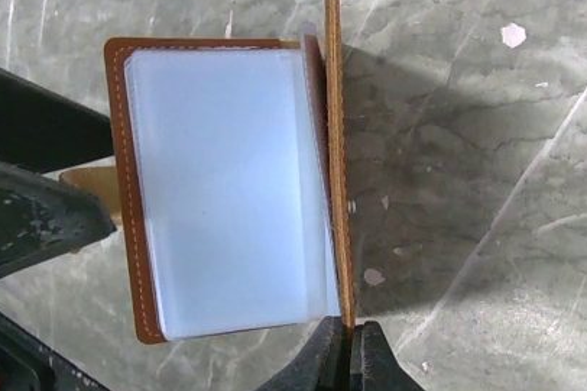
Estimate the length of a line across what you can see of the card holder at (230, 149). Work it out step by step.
Real size ≈ 9.1 cm
Edge pixels: (222, 40), (242, 329)
Size in the image = sqrt((242 - 222)^2 + (329 - 40)^2) = 290 px
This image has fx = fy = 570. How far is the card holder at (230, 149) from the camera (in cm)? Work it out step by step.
Depth = focal length * real size / size in the image = 570 * 9.1 / 290 = 17.9 cm
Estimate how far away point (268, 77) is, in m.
0.172
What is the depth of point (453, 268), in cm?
19.3
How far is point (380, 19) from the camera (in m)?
0.188
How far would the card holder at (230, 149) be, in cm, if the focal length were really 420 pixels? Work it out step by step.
Depth = focal length * real size / size in the image = 420 * 9.1 / 290 = 13.2 cm
